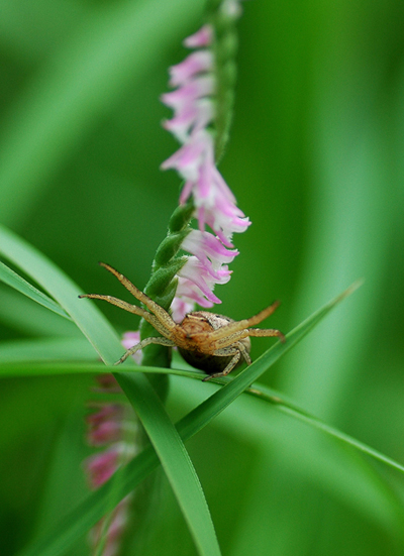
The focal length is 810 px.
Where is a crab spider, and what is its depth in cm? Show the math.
Position in the image: (196, 331)
Endpoints: (79, 297), (283, 341)
Size in the image = sqrt((283 - 79)^2 + (341 - 297)^2) = 209 px
Real size: about 1.8 cm
Distance = focal length * real size / size in the image = 810 * 1.8 / 209 = 7.0 cm
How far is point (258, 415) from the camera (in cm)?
9.5
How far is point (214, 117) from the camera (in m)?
0.053
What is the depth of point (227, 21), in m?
0.052
